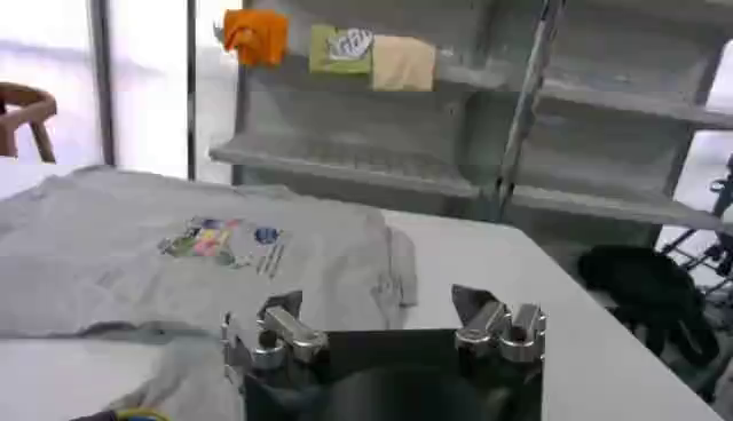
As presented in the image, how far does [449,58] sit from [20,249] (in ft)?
4.821

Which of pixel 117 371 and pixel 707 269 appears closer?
pixel 117 371

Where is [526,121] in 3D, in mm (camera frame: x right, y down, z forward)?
(459, -283, 1117)

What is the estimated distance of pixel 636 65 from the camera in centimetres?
155.3

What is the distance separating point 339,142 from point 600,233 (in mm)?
1255

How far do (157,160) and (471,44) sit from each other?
154.9 centimetres

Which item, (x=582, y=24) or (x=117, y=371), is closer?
(x=117, y=371)

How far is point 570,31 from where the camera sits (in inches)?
59.26

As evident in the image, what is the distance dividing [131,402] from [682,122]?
2068mm

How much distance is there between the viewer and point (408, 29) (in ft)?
4.878

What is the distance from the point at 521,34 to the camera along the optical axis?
1301mm

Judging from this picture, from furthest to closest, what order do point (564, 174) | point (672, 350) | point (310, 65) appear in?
point (564, 174)
point (672, 350)
point (310, 65)

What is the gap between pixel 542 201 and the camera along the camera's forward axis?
132.2cm

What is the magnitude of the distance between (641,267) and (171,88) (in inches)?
82.46

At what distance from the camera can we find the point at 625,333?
0.458m

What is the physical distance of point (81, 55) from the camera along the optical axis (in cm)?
171.3

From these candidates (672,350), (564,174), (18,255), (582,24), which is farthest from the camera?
(564,174)

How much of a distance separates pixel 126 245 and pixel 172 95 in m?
1.540

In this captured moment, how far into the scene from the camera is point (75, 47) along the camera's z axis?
1703 millimetres

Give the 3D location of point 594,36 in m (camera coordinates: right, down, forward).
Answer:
(0.902, -0.730, 1.510)

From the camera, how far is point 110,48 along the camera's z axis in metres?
1.693

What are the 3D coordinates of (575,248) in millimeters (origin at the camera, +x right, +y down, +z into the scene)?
(943, 144, 1737)

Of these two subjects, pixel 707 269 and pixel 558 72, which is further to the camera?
pixel 707 269
